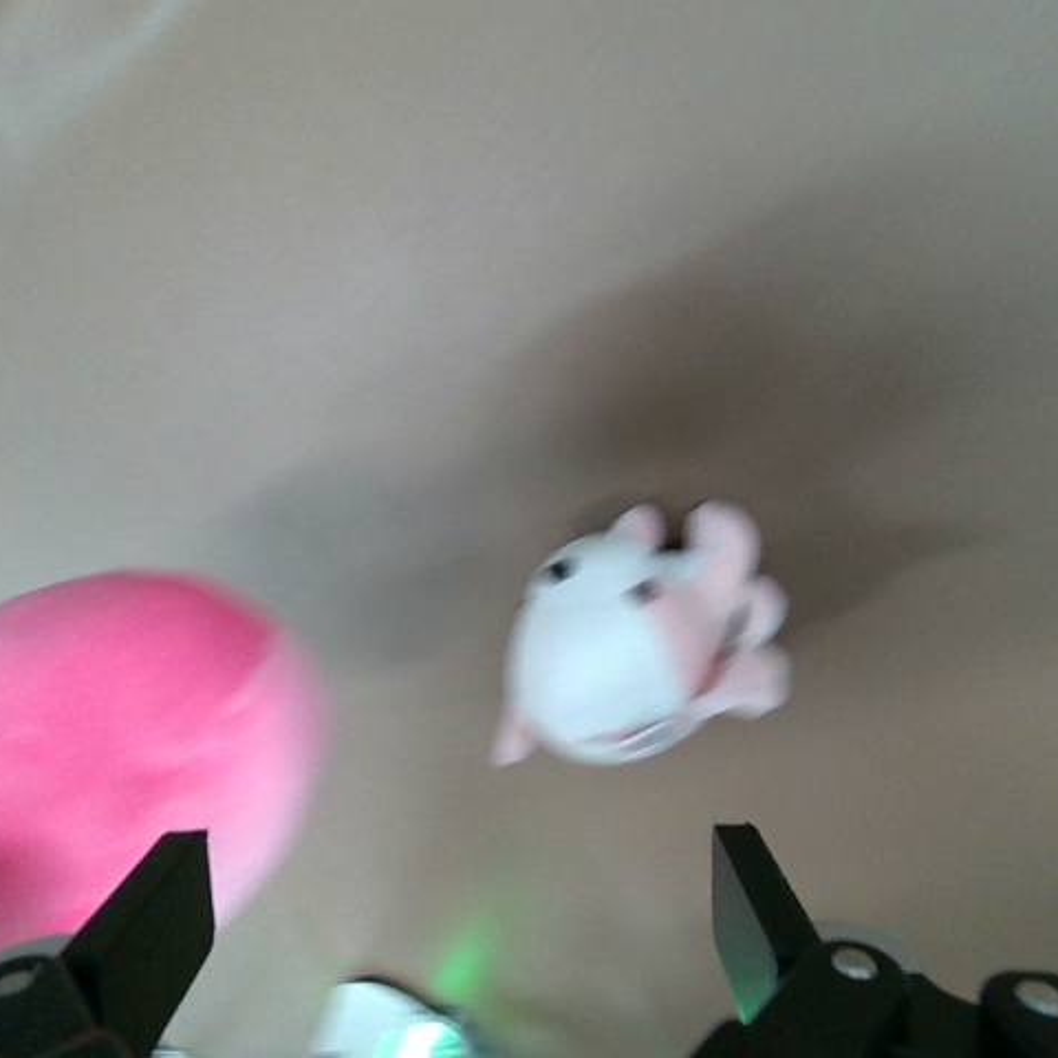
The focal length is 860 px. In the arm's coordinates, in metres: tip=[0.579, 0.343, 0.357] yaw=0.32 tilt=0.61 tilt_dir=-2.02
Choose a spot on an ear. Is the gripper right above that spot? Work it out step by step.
Ear: at (642, 523)
Where the gripper would land: (787, 322)
Gap right in the image ≈ -0.065 m
Gap up in the image ≈ -0.126 m
Image right, in the arm's axes = (cos(yaw), sin(yaw)) = (cos(0.32), sin(0.32)) = (0.949, 0.315)
Image up, in the arm's axes = (-sin(yaw), cos(yaw)) = (-0.315, 0.949)
Move = gap right · image right + gap up · image up = -0.065 · (0.949, 0.315) + (-0.126) · (-0.315, 0.949) = (-0.022, -0.140) m
Goal = tip + move = (0.579, 0.343) + (-0.022, -0.140) = (0.557, 0.203) m
Length of the move = √((-0.022)² + (-0.140)²) = 0.142 m
Lined up (within 0.02 m)? 0.142 ≥ 0.02, so no
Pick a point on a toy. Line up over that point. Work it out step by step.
Toy: at (638, 644)
Where the gripper would land: (787, 322)
Gap right in the image ≈ -0.027 m
Gap up in the image ≈ -0.113 m
Image right, in the arm's axes = (cos(yaw), sin(yaw)) = (cos(0.32), sin(0.32)) = (0.949, 0.315)
Image up, in the arm's axes = (-sin(yaw), cos(yaw)) = (-0.315, 0.949)
Move = gap right · image right + gap up · image up = -0.027 · (0.949, 0.315) + (-0.113) · (-0.315, 0.949) = (0.010, -0.116) m
Goal = tip + move = (0.579, 0.343) + (0.010, -0.116) = (0.589, 0.227) m
Length of the move = √(0.010² + (-0.116)²) = 0.116 m
Lined up to begin with (within 0.02 m)? 0.116 ≥ 0.02, so no
